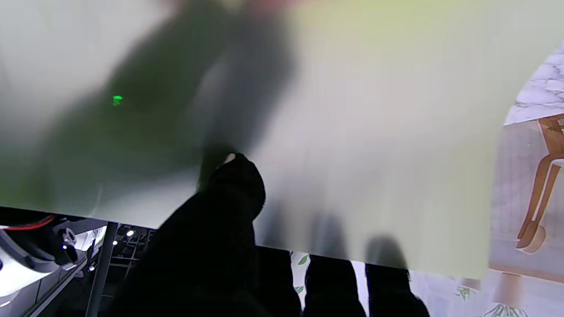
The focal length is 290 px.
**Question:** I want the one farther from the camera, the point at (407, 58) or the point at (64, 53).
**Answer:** point at (407, 58)

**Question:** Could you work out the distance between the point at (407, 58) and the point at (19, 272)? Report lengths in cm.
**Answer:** 19.5

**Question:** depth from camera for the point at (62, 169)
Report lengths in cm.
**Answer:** 11.5

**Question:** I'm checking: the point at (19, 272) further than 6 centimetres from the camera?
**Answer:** Yes

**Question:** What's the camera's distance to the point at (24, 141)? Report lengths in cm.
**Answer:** 11.0

